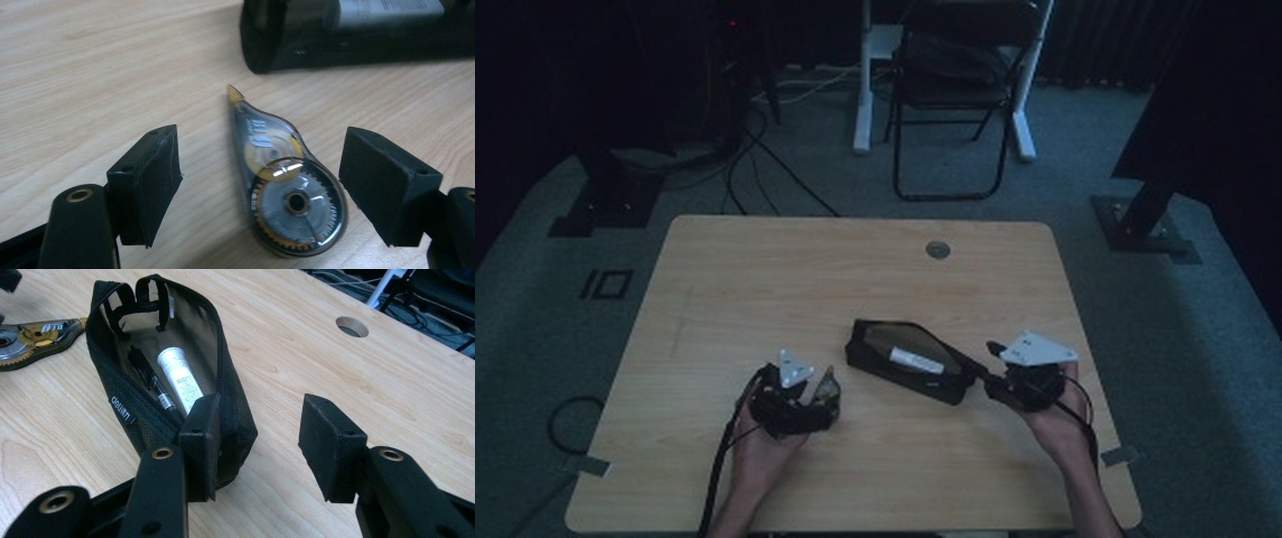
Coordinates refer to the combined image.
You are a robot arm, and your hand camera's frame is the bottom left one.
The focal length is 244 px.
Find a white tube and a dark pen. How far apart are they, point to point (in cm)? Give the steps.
White tube: at (180, 379), depth ≈ 21.1 cm
Dark pen: at (148, 379), depth ≈ 22.4 cm
Offset across the image ≈ 3.3 cm
Depth offset = 22.4 - 21.1 = 1.3 cm
Straight-line distance = √(offset across the image² + depth offset²) = √(3.3² + 1.3²) = 3.5 cm
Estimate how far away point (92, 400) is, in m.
0.211
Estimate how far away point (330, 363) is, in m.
0.295
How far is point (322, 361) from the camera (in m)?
0.294
